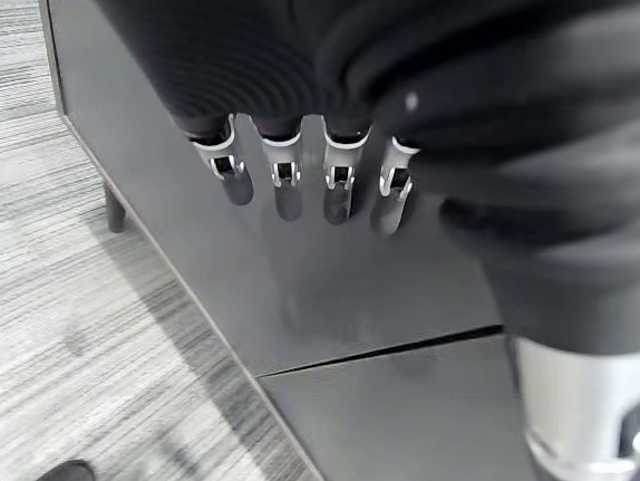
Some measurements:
Query: Compute the depth difference, the spot at (x=288, y=162) minus the spot at (x=552, y=114).
Result: 11.0 cm
Query: Compute the depth difference, the spot at (x=272, y=268) minus the spot at (x=393, y=261).
Result: 8.6 cm
Query: Compute the depth difference, the spot at (x=7, y=395) minus the spot at (x=424, y=306).
Result: 27.5 cm
Query: How far away does the spot at (x=236, y=186) sit from the point where this was shot?
Result: 16.9 cm
